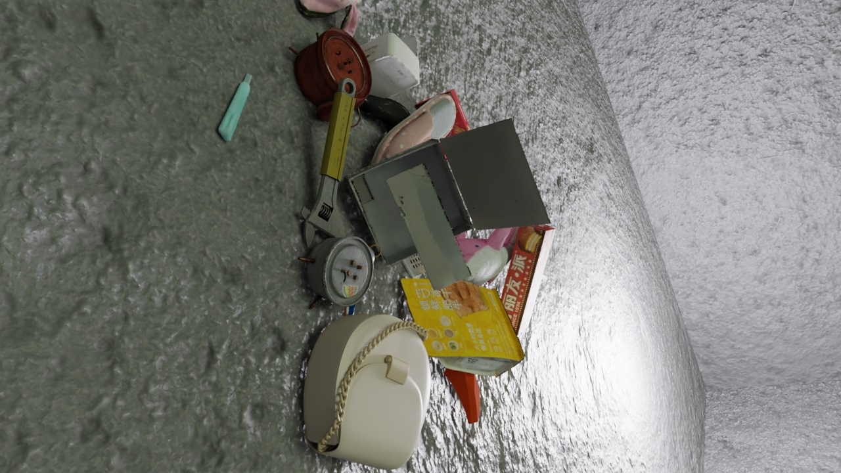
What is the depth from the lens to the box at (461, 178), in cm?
93.7
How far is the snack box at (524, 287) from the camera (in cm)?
131.3
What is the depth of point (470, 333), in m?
1.047
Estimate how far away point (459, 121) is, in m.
1.240
